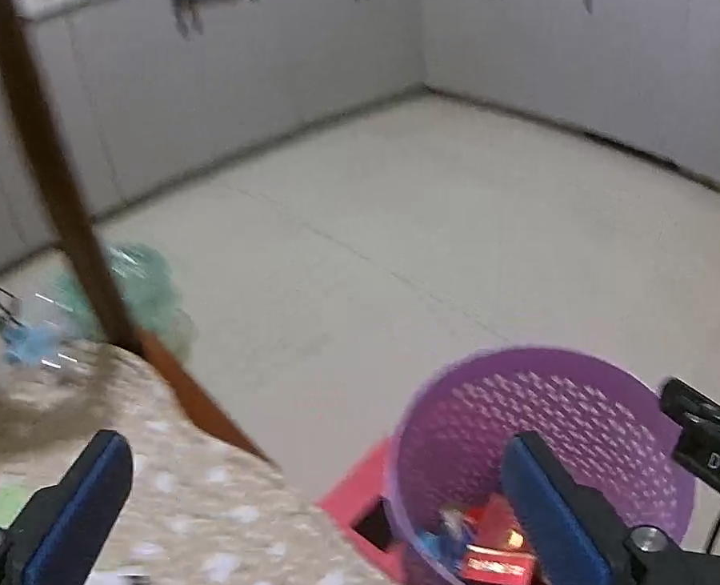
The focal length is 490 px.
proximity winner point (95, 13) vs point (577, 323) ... point (577, 323)
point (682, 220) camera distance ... 125 centimetres
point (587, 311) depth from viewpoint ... 98 centimetres
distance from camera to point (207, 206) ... 143 centimetres
